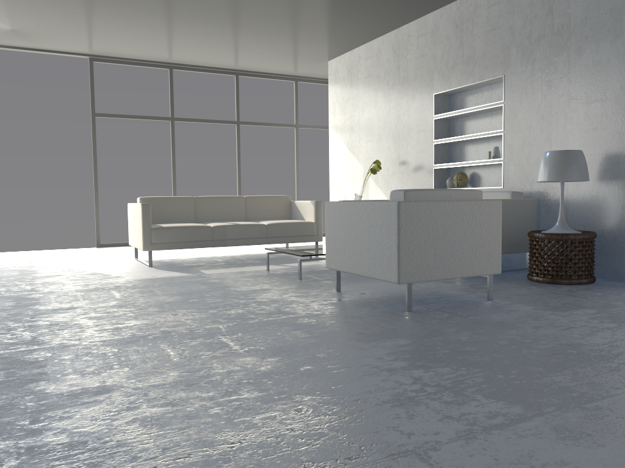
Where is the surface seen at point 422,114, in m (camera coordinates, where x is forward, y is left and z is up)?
(5.73, -1.16, 1.27)

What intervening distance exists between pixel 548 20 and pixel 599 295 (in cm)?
231

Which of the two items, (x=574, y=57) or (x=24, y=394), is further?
(x=574, y=57)

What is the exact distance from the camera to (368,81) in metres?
6.59

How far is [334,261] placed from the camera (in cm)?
344

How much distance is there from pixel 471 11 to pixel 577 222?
225cm

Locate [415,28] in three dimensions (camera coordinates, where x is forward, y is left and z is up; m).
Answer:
(5.77, -1.10, 2.19)

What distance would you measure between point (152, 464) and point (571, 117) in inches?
158

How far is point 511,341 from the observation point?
2284 millimetres

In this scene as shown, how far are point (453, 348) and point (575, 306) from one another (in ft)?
3.86

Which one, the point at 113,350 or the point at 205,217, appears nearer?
the point at 113,350

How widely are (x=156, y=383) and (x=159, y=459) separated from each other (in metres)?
0.56

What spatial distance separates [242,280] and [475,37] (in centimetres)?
311

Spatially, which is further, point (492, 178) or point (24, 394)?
point (492, 178)

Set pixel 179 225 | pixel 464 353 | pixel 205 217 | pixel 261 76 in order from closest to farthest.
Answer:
pixel 464 353, pixel 179 225, pixel 205 217, pixel 261 76

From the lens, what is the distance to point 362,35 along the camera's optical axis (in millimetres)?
6291

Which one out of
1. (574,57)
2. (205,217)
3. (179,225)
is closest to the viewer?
(574,57)

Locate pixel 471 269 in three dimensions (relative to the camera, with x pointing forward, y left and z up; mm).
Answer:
(3073, -903, -199)

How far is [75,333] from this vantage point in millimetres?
2529

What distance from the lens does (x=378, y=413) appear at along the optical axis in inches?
60.6

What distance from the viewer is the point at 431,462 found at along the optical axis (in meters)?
1.25

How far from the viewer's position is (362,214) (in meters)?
3.13

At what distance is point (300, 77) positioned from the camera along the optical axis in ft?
27.4
